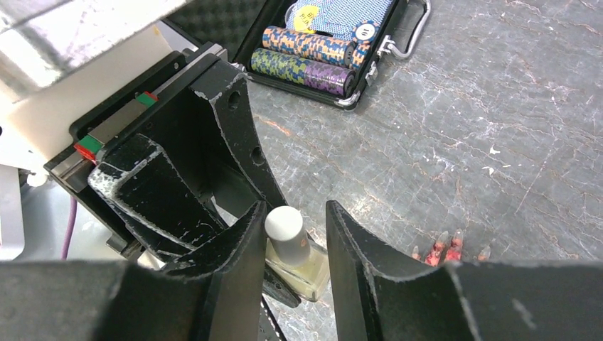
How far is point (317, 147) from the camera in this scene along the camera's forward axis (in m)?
0.457

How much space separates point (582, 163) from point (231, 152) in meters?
0.397

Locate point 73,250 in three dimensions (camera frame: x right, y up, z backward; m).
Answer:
(-0.430, -0.150, -0.578)

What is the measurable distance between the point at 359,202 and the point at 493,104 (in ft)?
0.687

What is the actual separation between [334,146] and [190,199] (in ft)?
1.133

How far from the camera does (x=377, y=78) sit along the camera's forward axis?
0.454m

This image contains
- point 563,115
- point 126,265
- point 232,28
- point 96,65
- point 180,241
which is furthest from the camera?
point 232,28

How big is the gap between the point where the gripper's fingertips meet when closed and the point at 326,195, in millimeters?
285

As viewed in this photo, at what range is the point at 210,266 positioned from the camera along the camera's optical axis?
2.85 inches

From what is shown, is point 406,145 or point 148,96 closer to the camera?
point 148,96

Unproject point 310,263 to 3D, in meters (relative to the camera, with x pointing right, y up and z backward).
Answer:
(0.005, -0.045, -0.148)

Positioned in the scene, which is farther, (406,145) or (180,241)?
(406,145)

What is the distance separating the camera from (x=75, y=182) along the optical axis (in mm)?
99

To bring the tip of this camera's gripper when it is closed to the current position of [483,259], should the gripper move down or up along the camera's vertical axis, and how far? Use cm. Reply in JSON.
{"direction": "down", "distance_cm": 8.0}

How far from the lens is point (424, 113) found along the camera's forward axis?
41.4 cm

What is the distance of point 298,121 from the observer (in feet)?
1.581

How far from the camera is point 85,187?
108 millimetres

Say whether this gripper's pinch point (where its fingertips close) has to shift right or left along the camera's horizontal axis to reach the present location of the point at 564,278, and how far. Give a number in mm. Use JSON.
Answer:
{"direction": "right", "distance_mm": 30}

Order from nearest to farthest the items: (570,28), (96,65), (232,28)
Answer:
(96,65) < (570,28) < (232,28)

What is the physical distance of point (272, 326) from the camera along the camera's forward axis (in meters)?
0.405

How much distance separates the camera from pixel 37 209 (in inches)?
25.65

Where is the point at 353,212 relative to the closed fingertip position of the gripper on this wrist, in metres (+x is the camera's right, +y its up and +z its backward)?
(0.073, -0.038, -0.261)

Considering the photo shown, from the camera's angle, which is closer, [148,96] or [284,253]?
[148,96]

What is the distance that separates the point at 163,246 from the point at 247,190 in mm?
48

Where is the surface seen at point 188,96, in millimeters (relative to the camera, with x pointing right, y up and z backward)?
(-42, 28, -116)

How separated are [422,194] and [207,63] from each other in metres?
0.335

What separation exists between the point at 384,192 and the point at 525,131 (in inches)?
7.12
